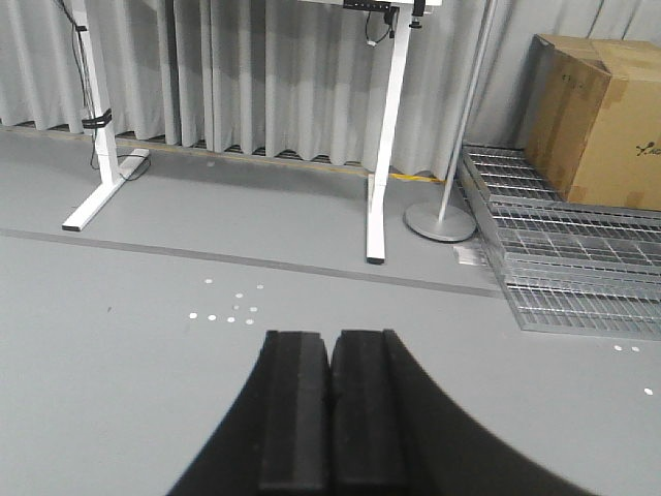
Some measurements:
Measured from the camera, point (230, 90) sits behind point (628, 461) by 4 feet.
Measured from the camera, point (287, 99) sits behind point (493, 354) by 3 feet.
Measured from the camera, point (381, 81) sits behind point (388, 292) by 2 feet.
The image puts point (52, 47) at a depth of 7 feet.
The distance of point (628, 461) from point (52, 47) is about 8 feet.
The distance from point (230, 90) to point (388, 292) is 4 feet.
